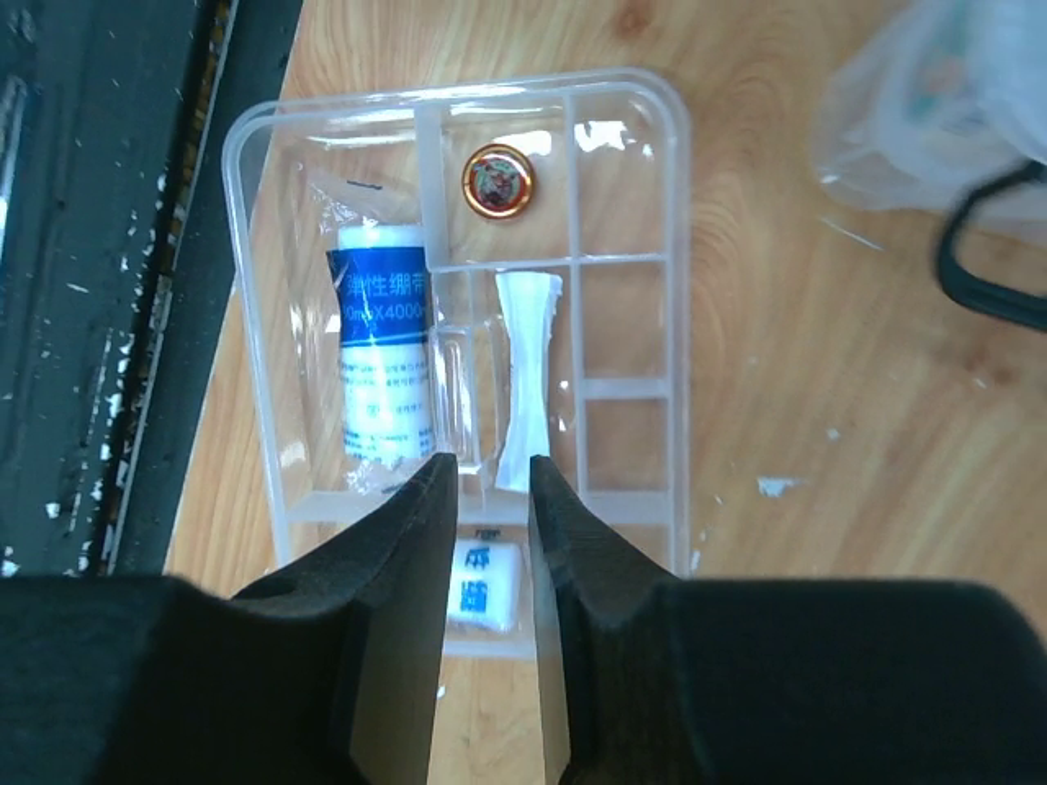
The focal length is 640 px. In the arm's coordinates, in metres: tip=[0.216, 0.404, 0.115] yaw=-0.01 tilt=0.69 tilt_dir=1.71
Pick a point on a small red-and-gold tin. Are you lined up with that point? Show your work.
Small red-and-gold tin: at (499, 172)
Going straight down, the gripper lands at: (530, 397)
Gap right in the image: about -0.012 m
Gap up in the image: about 0.081 m
Image right, in the arm's axes = (cos(yaw), sin(yaw)) = (cos(-0.01), sin(-0.01)) = (1.000, -0.010)
Image up, in the arm's axes = (-sin(yaw), cos(yaw)) = (0.010, 1.000)
Move = gap right * image right + gap up * image up = -0.012 * (1.000, -0.010) + 0.081 * (0.010, 1.000) = (-0.011, 0.081) m
Target = tip + move = (0.216, 0.404) + (-0.011, 0.081) = (0.205, 0.485) m
Distance to move = sqrt((-0.011)^2 + 0.081^2) = 0.082 m
Lined up (within 0.02 m)? 0.082 >= 0.02, so no
